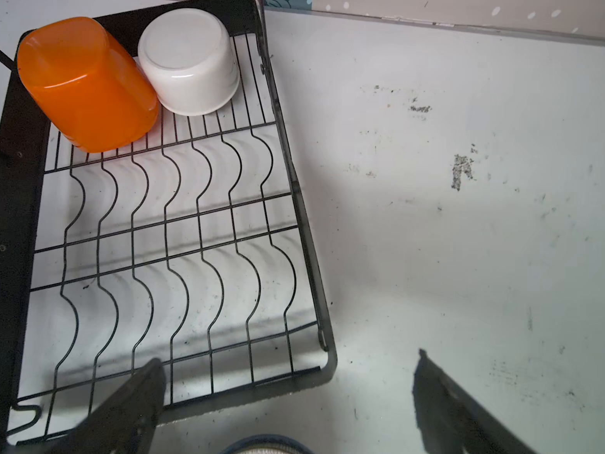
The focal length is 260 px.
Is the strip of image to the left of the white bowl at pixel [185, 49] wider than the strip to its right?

no

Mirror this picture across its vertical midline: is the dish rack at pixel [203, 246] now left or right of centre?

right

